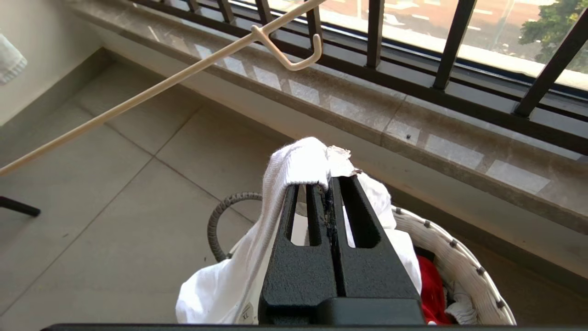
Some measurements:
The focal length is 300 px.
**Question:** At what distance from the camera does pixel 436,288 appear? No need to be exact. Say it as you would aloud.
**Answer:** Three hundred ninety-nine millimetres.

**Question:** How much more depth does pixel 209,150 have than pixel 560,201? No need to be exact. Say it as you would aloud.
**Answer:** Five hundred thirty-seven millimetres.

**Question:** Of pixel 403,18 and pixel 133,150, which has the smaller depth?
**Answer:** Pixel 403,18.

**Question:** Which is further off, pixel 454,16 or pixel 174,61?
**Answer:** Pixel 174,61.

**Question:** Find the real distance, not the image one, between pixel 133,150 and pixel 560,201. No need to be exact. Say it as you would aloud.
**Answer:** One thousand one hundred seventy-four millimetres.

